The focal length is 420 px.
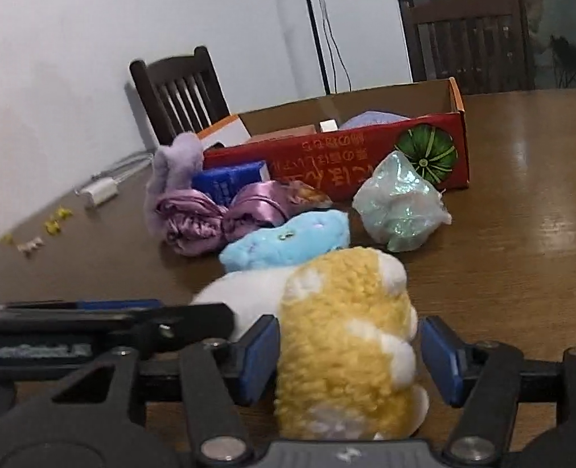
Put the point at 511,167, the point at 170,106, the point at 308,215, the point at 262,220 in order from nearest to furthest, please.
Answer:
the point at 308,215, the point at 262,220, the point at 511,167, the point at 170,106

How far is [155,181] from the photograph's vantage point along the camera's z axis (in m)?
0.381

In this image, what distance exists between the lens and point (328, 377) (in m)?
0.125

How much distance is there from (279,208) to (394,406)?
228 mm

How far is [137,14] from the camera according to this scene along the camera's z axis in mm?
1039

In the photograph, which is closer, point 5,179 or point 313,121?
point 313,121

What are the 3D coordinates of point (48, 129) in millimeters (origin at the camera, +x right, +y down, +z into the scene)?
(-533, -220, 801)

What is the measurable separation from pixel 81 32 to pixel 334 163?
853 mm

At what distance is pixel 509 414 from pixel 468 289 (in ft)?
0.589

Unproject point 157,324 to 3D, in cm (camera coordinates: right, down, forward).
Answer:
(-4.6, 3.1, 14.1)

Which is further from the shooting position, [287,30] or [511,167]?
[287,30]

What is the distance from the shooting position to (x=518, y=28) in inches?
41.23

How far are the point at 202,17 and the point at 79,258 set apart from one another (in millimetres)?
1198

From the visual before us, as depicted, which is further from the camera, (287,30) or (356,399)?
(287,30)

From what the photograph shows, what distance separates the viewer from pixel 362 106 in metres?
0.554

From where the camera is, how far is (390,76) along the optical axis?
192.6cm

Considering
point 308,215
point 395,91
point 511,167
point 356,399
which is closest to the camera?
point 356,399

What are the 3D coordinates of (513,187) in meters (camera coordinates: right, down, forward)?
(0.193, -0.041, 0.326)

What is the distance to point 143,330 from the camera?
0.135m

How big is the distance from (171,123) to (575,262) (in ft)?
3.453

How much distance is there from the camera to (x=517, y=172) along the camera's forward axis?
1.150 ft

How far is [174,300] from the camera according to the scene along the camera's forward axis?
0.310m

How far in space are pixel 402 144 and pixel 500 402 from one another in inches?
12.06
